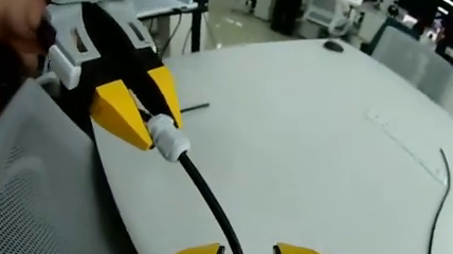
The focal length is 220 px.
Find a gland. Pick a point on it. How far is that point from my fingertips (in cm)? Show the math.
Where the fingertips would meet: pixel (246, 240), depth ≈ 12.5 cm
Gland: pixel (169, 137), depth ≈ 12.0 cm
Forward = object depth − fingertip depth = 12.0 − 12.5 = -0.5 cm
Right of the fingertips ≈ -4.3 cm
Down from the fingertips ≈ -6.2 cm
Total distance = √(forward² + right² + down²) = √((-0.5)² + (-4.3)² + (-6.2)²) = 7.6 cm
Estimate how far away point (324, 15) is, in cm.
255.2
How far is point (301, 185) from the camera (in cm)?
33.8
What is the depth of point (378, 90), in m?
0.677
